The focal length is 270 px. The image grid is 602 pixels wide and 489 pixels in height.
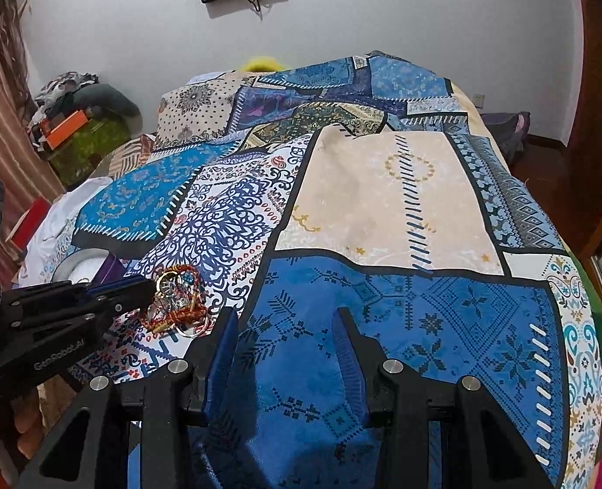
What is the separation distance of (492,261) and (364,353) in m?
0.136

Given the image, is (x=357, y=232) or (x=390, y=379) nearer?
(x=390, y=379)

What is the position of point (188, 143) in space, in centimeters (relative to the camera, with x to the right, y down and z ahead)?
(-25.9, -23.7, 55.9)

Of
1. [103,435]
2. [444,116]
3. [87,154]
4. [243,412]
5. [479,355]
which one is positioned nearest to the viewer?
[103,435]

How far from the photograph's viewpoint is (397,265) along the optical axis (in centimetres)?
16.8

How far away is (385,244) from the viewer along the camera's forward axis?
18.7 cm

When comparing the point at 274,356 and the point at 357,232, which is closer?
the point at 274,356

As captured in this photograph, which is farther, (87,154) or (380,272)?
(87,154)

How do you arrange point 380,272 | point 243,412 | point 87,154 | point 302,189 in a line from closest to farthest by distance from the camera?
point 243,412 < point 380,272 < point 302,189 < point 87,154

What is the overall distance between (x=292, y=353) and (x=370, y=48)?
1.496m

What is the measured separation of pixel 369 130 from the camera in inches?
13.98

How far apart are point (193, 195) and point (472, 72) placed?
5.341 feet

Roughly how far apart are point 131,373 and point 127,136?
6.357 ft

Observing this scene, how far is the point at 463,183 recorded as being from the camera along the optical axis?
0.737 feet

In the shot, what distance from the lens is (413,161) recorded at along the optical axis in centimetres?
26.9

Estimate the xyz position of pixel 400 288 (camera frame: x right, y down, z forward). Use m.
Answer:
(0.060, 0.026, 0.153)

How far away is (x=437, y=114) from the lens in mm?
426

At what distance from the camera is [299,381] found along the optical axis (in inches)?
4.26

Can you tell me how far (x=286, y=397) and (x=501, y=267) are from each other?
16.4cm

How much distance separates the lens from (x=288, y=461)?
7.9 centimetres

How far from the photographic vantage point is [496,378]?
10.2 cm

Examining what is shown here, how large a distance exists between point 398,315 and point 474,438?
0.093 m

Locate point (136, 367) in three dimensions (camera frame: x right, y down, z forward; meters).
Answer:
(-0.095, 0.072, 0.124)
